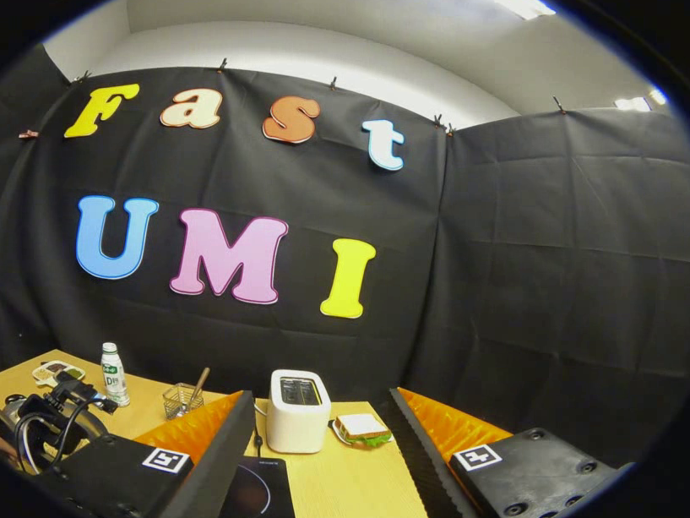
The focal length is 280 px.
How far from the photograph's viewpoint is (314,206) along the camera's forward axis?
98.9cm

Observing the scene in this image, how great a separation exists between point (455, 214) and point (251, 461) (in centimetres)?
125.4

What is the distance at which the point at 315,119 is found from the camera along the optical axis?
1.04m

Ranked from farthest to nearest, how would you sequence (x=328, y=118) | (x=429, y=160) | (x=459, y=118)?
(x=459, y=118)
(x=429, y=160)
(x=328, y=118)

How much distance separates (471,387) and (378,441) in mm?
520

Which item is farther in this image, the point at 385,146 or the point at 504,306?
the point at 385,146

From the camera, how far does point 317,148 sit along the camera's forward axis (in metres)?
1.03

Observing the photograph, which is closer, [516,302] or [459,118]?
[516,302]

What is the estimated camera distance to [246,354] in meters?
0.84

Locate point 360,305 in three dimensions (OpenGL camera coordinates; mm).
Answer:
(59, -199, -1012)

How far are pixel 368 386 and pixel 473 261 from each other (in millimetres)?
720

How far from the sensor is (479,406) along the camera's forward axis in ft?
2.48

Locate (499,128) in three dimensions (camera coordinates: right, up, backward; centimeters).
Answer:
(83.2, 78.4, -109.8)

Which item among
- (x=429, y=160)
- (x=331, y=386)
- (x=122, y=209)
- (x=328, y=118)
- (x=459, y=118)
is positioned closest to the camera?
(x=122, y=209)

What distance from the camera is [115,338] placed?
2.192 feet

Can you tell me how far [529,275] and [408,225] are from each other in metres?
0.55

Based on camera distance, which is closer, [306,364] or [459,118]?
[306,364]

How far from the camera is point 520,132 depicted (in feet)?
3.24

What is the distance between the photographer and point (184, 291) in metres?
0.79

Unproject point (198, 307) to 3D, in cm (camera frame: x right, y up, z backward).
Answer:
(-49.3, -18.2, -80.6)

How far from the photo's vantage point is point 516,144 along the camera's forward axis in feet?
3.28

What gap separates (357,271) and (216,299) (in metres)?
0.53

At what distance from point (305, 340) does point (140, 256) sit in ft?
2.27
